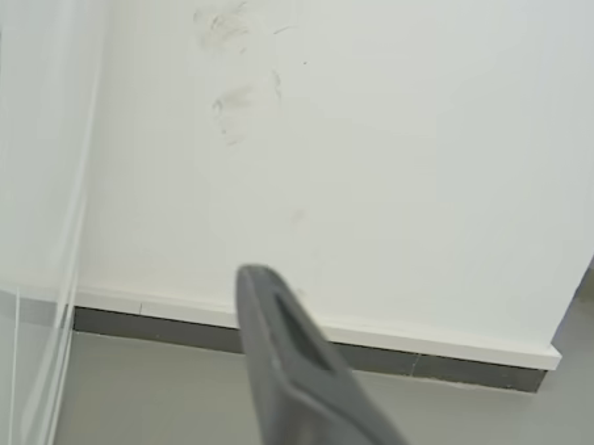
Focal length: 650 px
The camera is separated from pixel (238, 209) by ninety centimetres.
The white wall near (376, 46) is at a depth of eighty-four centimetres.
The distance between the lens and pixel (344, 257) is ninety-five centimetres.
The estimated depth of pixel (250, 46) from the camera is eighty-one centimetres.
